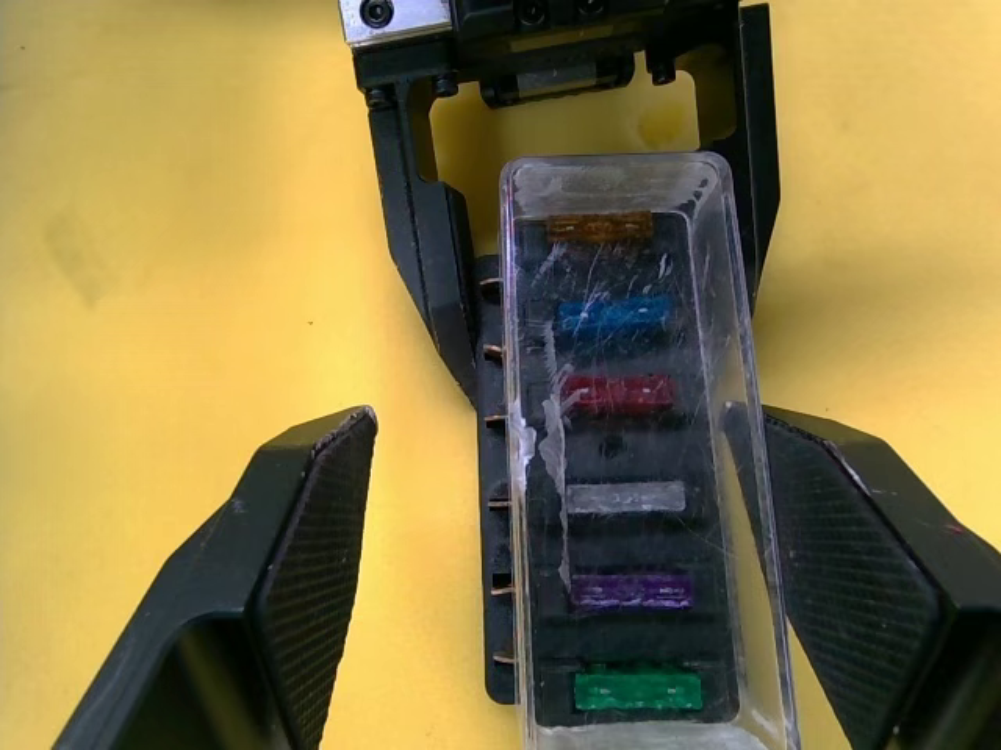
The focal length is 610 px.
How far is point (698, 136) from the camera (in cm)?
14.0
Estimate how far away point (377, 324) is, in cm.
14.6
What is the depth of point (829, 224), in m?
0.143
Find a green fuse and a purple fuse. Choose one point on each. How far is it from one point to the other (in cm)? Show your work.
Green fuse: pixel (602, 688), depth ≈ 10.2 cm
Purple fuse: pixel (654, 589), depth ≈ 10.6 cm
Gap across the image ≈ 1.8 cm
Depth gap = 10.6 - 10.2 = 0.4 cm
Total distance = √(gap across the image² + depth gap²) = √(1.8² + 0.4²) = 1.8 cm
